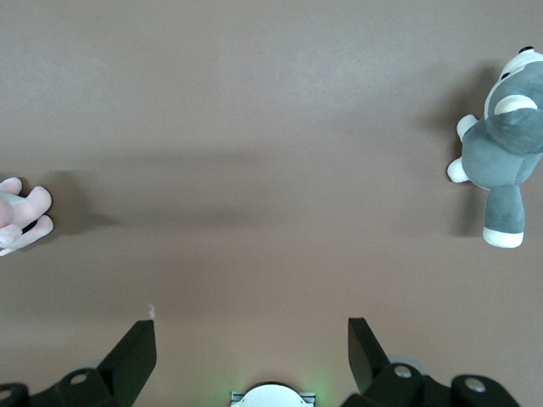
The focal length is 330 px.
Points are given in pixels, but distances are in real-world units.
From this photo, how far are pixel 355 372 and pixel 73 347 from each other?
75.2 centimetres

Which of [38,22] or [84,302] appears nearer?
[38,22]

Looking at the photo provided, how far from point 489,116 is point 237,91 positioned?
1.210ft

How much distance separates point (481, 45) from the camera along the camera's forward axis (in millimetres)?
508

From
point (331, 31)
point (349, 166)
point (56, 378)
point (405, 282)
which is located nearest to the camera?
point (331, 31)

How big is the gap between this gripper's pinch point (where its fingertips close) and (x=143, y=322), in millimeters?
51

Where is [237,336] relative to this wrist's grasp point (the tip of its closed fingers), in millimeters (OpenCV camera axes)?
(-62, 208, 503)

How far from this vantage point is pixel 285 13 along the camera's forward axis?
1.653 ft

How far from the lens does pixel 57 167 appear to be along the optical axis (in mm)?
580

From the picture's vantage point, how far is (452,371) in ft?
2.220

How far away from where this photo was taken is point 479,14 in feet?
1.630

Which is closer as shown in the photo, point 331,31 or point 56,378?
point 331,31

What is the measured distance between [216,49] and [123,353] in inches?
19.84

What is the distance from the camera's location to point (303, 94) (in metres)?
0.536

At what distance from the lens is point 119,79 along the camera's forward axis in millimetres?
537

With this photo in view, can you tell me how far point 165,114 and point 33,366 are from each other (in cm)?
62.2

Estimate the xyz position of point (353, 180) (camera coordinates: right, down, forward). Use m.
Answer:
(0.139, -0.043, 0.572)

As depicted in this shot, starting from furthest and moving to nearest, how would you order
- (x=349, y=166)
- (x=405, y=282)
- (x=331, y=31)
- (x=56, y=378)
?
(x=56, y=378), (x=405, y=282), (x=349, y=166), (x=331, y=31)

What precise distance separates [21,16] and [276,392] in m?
0.817

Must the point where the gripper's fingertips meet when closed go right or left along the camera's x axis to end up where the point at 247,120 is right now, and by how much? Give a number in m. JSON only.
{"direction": "left", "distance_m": 0.033}

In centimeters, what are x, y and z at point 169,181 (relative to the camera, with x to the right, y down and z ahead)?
(-18.5, -4.2, 58.2)

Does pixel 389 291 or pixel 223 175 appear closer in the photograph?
pixel 223 175

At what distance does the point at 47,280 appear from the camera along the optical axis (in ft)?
2.113

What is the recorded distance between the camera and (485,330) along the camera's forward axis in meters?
0.647

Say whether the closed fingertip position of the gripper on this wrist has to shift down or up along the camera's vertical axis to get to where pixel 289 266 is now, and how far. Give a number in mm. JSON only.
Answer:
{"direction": "down", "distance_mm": 57}

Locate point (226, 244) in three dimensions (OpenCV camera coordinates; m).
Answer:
(-0.087, 0.074, 0.613)

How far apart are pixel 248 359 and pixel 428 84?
62.1 centimetres
